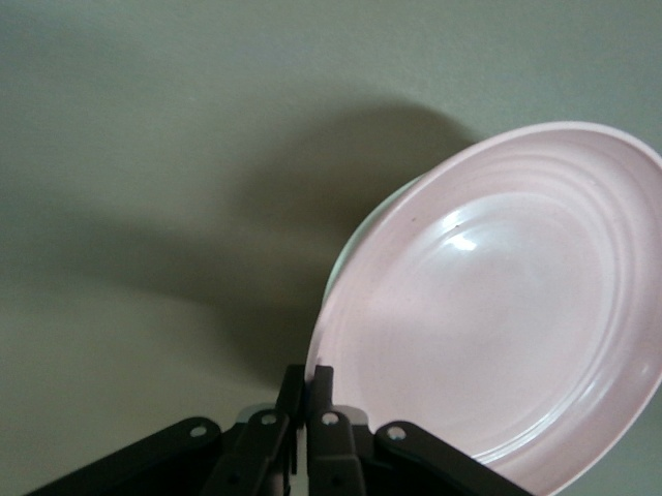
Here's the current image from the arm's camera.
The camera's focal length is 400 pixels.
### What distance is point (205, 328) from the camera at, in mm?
237 mm

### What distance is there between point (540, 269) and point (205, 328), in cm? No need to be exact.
18 cm

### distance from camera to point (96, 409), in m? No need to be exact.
0.24 m

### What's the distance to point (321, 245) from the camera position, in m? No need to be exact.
0.23 m

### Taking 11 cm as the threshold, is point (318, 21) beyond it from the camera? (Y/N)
Y

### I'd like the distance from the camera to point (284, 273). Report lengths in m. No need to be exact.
0.23 m

